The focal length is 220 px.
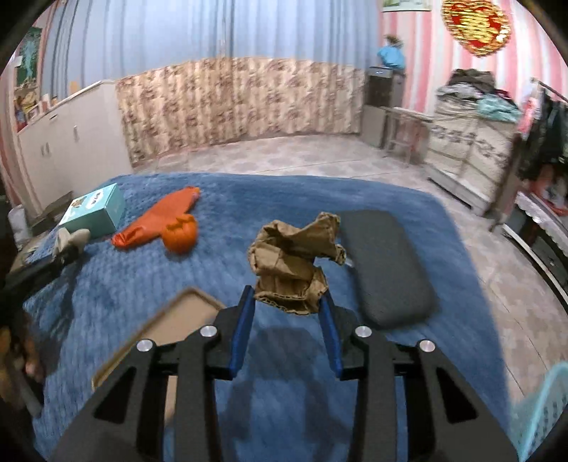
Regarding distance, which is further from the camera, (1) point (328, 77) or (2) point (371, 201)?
(1) point (328, 77)

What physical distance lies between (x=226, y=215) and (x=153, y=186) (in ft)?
0.603

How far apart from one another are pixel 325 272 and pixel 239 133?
2.300m

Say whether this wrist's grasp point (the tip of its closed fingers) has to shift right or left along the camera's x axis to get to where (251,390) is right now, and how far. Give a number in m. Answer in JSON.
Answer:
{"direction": "left", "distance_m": 0.026}

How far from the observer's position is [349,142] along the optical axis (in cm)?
237.4

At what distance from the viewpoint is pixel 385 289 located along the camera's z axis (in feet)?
0.599

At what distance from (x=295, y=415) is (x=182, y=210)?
0.266 m

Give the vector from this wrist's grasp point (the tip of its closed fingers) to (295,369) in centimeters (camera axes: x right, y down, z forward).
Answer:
(0.6, 6.5, 1.2)

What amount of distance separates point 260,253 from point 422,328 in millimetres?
163

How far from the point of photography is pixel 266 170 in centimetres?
161.2

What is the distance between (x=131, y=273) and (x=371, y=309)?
0.253 metres

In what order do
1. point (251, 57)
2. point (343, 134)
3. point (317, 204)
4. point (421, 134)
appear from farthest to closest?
point (343, 134) → point (421, 134) → point (251, 57) → point (317, 204)

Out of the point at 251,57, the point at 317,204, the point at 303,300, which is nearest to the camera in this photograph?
the point at 303,300

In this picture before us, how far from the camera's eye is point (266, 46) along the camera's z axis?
1.616 meters

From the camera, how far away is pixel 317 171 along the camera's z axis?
1642 millimetres

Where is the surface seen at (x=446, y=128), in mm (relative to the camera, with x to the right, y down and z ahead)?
(1357, -884, 1315)

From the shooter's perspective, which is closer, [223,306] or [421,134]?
[223,306]

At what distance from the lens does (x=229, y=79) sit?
1.716m

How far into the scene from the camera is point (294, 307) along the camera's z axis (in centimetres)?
12.0

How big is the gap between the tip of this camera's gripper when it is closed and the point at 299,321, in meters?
0.060

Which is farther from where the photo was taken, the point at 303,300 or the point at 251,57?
the point at 251,57

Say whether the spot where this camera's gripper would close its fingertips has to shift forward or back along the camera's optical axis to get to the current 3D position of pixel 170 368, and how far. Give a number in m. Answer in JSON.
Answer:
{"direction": "back", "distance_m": 0.071}

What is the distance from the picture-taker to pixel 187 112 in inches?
69.19

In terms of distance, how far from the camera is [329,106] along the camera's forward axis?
229.4 cm

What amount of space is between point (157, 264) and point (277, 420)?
19.8cm

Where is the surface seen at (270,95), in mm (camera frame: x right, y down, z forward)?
(-162, -1472, 2020)

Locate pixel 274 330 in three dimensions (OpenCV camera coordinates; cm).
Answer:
(-0.9, 8.0, 16.7)
